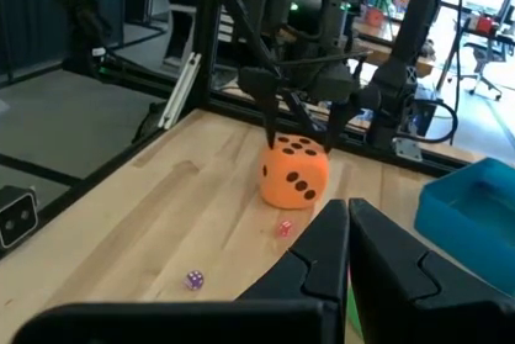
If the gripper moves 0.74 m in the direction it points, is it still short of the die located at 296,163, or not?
Nope
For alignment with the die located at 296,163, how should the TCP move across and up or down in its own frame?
Move the gripper 0.037 m to the left and 0.142 m down.
